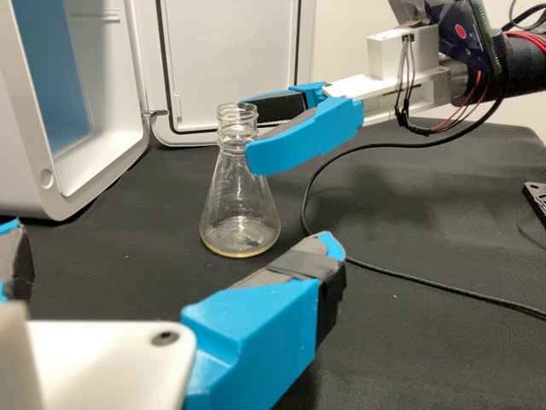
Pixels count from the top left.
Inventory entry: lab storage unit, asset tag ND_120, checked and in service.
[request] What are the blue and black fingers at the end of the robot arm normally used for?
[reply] They are used for gripping and holding objects.
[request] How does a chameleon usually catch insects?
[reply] It shoots out its long, sticky tongue to catch them.
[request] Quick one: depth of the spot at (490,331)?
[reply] 28.3 cm
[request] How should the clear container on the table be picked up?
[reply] Gently, keeping it upright.
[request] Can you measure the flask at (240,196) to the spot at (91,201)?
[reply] 21.3 cm
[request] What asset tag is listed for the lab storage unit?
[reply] ND_120
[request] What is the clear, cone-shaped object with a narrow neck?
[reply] It is a conical lab flask, also called an Erlenmeyer flask.
